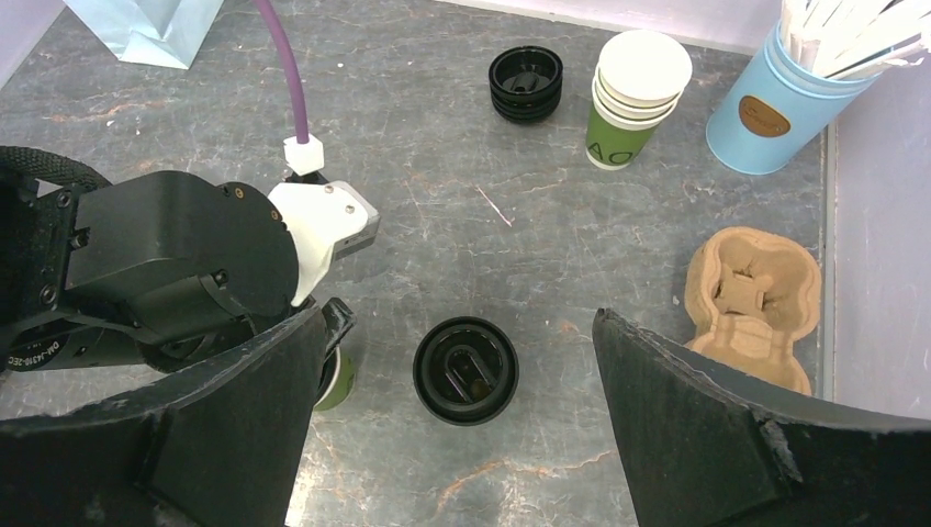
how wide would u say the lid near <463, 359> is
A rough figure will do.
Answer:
9 centimetres
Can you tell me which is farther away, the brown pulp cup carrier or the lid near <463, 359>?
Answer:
The brown pulp cup carrier
